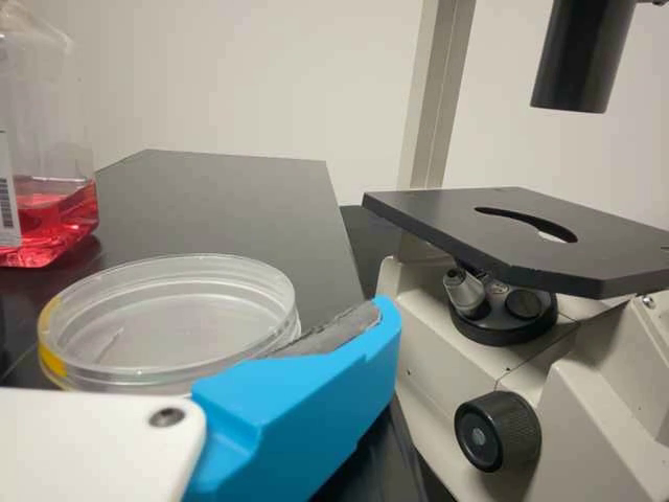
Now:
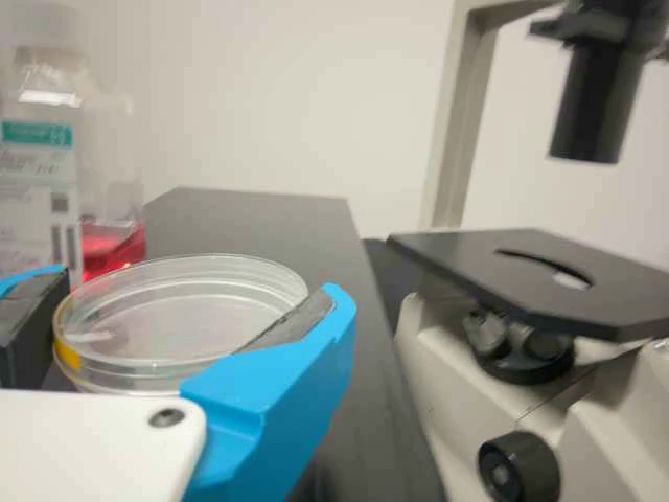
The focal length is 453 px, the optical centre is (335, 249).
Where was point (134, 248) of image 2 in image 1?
[82, 207]
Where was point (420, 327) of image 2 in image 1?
[399, 290]
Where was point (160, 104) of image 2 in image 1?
[125, 61]
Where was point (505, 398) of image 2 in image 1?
[485, 359]
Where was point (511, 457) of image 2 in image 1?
[490, 418]
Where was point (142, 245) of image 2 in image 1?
[93, 205]
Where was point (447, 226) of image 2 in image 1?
[428, 184]
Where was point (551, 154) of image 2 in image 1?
[534, 104]
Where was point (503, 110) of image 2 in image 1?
[486, 68]
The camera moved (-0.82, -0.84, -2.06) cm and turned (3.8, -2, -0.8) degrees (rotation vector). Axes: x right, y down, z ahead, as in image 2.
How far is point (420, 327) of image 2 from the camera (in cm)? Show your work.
Same point in image 1: (399, 290)
Lens distortion: small
Without the rotation = (399, 290) rotated by (-3.8, 2, 0.8) degrees = (415, 322)
Disparity in x = 415 - 420 = -5 px, too small to triangulate
Depth: about 41.9 cm
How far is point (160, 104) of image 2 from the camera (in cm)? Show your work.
Same point in image 1: (125, 61)
Lens distortion: small
Without the rotation = (125, 61) rotated by (-3.8, 2, 0.8) degrees = (151, 95)
Disparity in x = 151 - 160 = -9 px, too small to triangulate
Depth: about 95.8 cm
